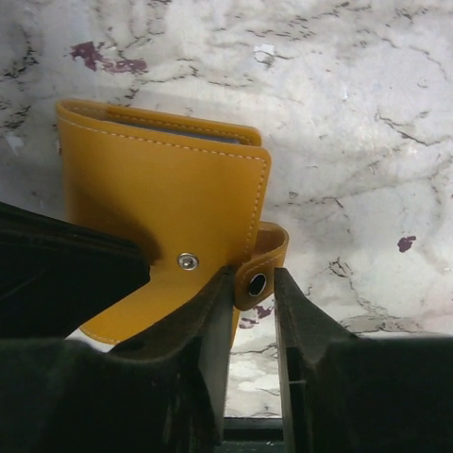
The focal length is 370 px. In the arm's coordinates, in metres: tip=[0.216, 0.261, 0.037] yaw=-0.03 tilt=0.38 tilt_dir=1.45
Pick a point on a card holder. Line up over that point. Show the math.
Card holder: pixel (162, 189)
Where the gripper would land: (254, 277)
Gap right in the picture ≈ -0.031 m
Gap up in the picture ≈ 0.038 m
Picture right, in the arm's axes = (cos(yaw), sin(yaw)) = (cos(-0.03), sin(-0.03)) = (1.000, -0.030)
Picture up, in the arm's axes = (-sin(yaw), cos(yaw)) = (0.030, 1.000)
Move = gap right × picture right + gap up × picture up = -0.031 × (1.000, -0.030) + 0.038 × (0.030, 1.000) = (-0.030, 0.039) m
Target = tip + move = (0.216, 0.261) + (-0.030, 0.039) = (0.186, 0.300) m
Length of the move = √((-0.030)² + 0.039²) = 0.049 m
Lined up before the move (within 0.02 m)? 0.049 ≥ 0.02, so no
